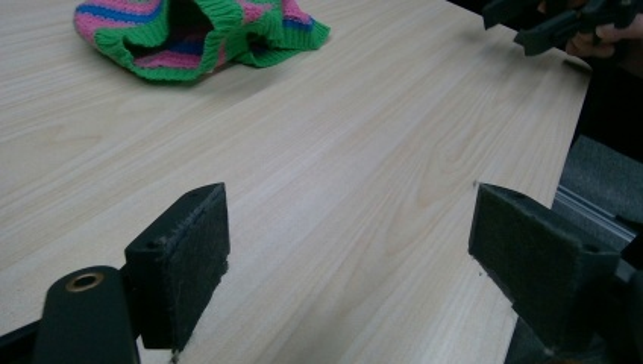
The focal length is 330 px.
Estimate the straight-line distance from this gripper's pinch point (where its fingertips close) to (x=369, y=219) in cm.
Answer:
7.7

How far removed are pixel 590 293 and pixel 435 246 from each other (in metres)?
0.121

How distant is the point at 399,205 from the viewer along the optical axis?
0.646 ft

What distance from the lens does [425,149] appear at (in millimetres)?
235

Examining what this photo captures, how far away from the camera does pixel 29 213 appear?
15.5 cm

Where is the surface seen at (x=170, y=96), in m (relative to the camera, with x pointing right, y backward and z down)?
(-0.103, -0.224, -0.059)

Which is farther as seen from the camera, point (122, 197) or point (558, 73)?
point (558, 73)

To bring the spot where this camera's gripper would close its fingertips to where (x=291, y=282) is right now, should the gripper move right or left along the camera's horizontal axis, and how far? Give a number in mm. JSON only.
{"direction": "left", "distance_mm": 24}

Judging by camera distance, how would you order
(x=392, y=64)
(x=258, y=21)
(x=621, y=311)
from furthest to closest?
(x=392, y=64) > (x=258, y=21) > (x=621, y=311)

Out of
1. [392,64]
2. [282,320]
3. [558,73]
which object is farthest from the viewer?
[558,73]

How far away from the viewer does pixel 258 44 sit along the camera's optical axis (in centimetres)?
27.4

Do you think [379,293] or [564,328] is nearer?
[564,328]

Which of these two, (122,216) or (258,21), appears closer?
(122,216)

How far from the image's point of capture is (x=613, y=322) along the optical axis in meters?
0.062

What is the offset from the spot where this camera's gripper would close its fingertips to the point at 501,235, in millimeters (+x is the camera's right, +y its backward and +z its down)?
(36, 30, 6)

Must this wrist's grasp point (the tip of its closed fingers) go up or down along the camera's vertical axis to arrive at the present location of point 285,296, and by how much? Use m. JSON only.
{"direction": "down", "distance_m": 0.045}

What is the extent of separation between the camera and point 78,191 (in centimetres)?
16.6

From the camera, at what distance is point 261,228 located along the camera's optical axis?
17.1cm

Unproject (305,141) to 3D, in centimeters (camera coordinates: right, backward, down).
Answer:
(-1.1, -21.9, -2.7)

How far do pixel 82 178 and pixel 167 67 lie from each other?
10.3cm

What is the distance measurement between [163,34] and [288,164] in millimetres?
133

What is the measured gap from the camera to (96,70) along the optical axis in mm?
228

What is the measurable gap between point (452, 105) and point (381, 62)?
0.076 m

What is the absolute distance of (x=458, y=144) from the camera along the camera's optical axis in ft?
0.803

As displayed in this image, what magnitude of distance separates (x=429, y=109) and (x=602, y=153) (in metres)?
1.602

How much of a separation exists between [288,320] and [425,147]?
15.3 centimetres

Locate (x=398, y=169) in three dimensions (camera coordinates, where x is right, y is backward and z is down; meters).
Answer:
(0.050, -0.217, -0.009)
